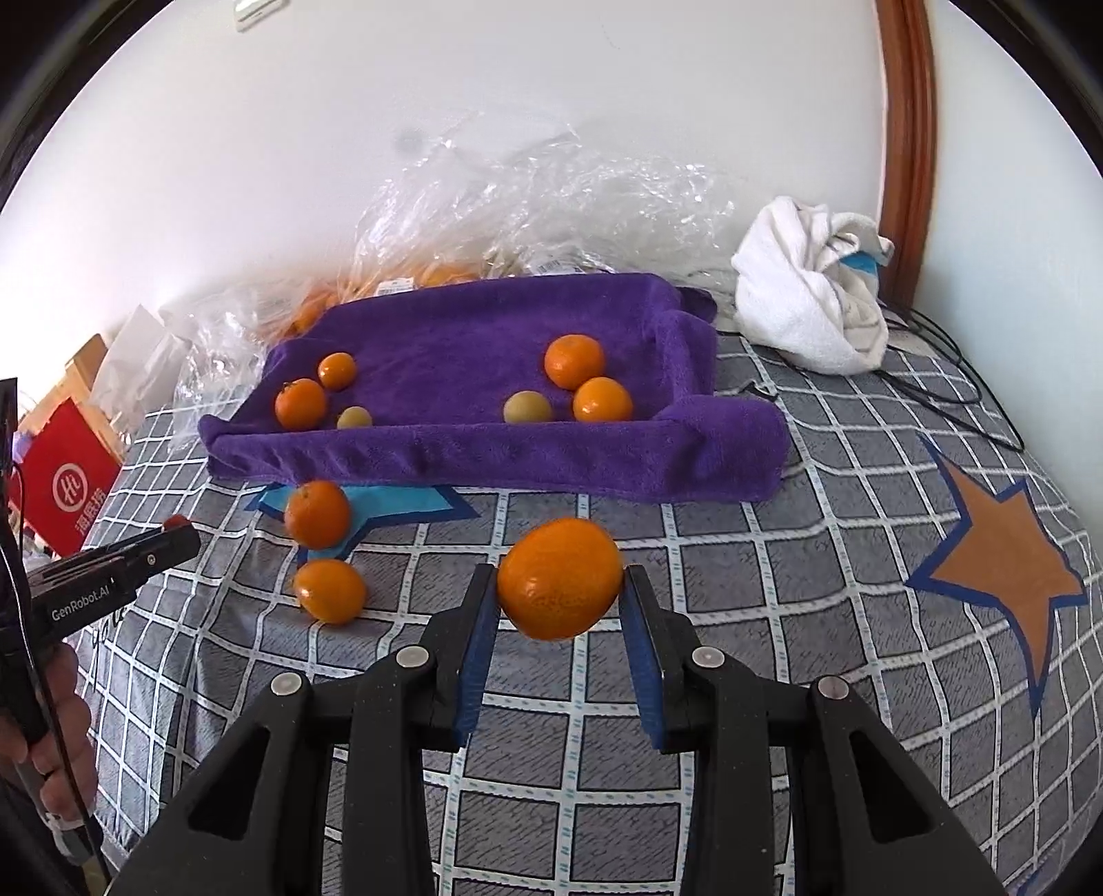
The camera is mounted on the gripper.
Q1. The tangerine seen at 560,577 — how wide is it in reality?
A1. approx. 3.4 cm

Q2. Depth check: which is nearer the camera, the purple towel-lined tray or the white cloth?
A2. the white cloth

